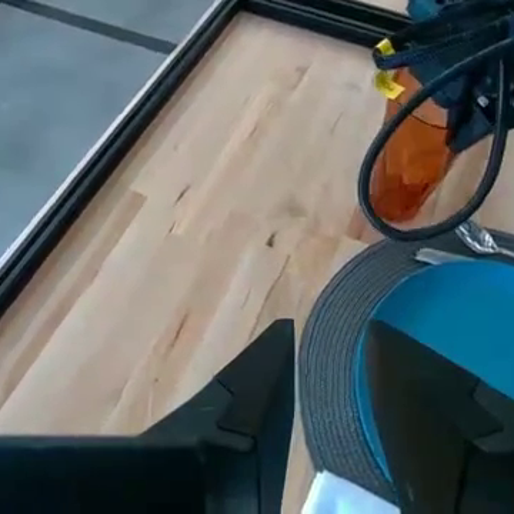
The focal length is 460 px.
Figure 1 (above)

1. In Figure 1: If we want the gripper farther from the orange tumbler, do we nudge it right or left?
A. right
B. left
B
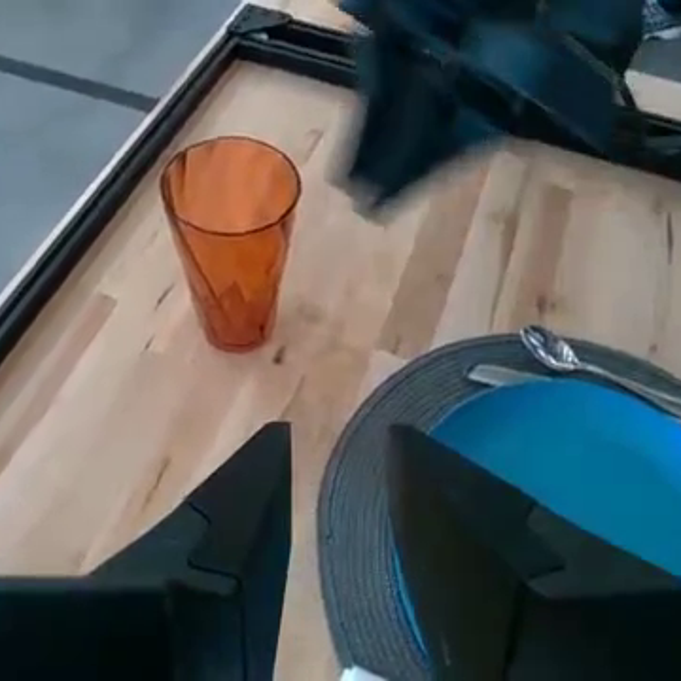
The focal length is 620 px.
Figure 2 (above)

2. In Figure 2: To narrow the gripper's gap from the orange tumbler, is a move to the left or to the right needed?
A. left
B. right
A
